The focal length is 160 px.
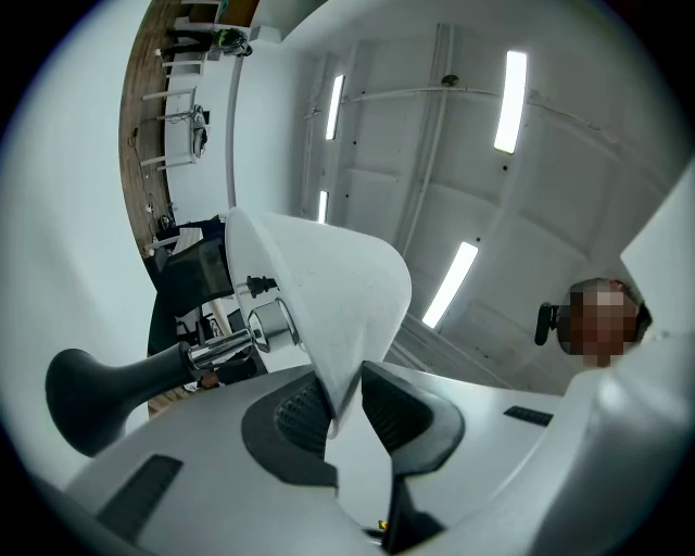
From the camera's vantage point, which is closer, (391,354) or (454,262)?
(454,262)

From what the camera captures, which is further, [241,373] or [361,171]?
[361,171]

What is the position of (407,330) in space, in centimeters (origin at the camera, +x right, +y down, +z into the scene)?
(114.1, 99.9, 305.2)

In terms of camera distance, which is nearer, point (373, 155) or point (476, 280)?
point (476, 280)

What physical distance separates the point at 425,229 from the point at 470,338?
2.059 metres

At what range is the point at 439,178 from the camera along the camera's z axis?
205.3cm

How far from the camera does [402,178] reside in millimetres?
2286

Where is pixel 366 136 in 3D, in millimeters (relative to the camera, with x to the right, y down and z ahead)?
(312, -2667, 2461)

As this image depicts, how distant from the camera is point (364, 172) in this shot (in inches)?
109.37

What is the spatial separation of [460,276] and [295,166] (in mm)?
4055

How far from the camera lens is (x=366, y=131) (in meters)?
2.418

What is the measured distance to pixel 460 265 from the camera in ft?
5.122

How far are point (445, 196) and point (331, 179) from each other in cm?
225.4

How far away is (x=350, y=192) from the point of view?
125.04 inches

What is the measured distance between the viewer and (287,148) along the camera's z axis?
2968mm

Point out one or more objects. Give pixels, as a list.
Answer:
- shade [325, 293]

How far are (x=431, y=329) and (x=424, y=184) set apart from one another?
2.092 metres

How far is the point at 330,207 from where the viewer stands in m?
3.369
